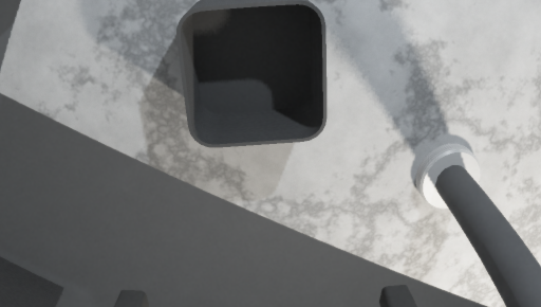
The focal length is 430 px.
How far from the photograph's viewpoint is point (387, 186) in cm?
54.9

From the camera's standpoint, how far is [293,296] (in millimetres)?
1628

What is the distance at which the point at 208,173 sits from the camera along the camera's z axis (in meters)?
0.53

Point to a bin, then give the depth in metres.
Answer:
(254, 69), 0.468 metres

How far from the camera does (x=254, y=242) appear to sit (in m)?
1.50

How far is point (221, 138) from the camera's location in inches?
16.81

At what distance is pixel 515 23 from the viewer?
17.99 inches

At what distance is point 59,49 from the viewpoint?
44.5 cm
